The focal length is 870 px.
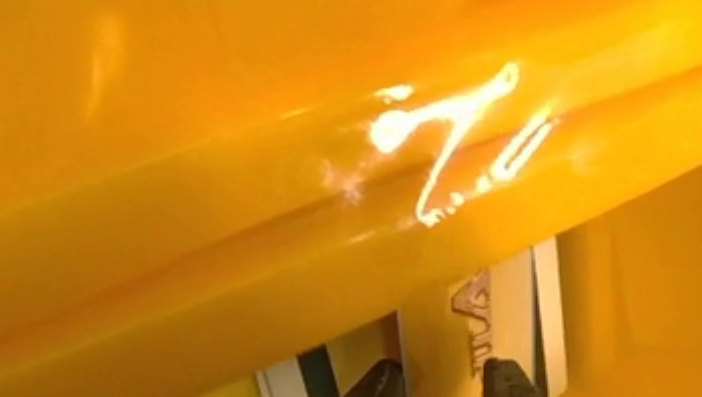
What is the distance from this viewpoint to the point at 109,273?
0.223 ft

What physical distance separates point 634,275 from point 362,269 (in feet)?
0.328

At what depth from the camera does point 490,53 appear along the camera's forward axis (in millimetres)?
76

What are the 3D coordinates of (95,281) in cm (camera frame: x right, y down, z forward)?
(-1.9, 0.6, 6.8)

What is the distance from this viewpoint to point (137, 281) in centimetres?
7.1

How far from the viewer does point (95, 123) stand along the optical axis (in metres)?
0.073

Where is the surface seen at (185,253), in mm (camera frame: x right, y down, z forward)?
(-13, 5, 71)

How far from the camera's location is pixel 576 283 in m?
0.181

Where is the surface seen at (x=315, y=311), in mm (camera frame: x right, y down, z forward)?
(-3, 10, 75)

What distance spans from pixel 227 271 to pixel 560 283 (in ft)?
0.418

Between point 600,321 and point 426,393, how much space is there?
0.050 m

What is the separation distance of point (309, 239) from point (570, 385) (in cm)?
14.2

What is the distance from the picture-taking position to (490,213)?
79mm

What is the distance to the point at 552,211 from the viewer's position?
0.082 metres

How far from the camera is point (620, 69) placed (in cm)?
8.1

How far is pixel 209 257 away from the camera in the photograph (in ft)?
0.239
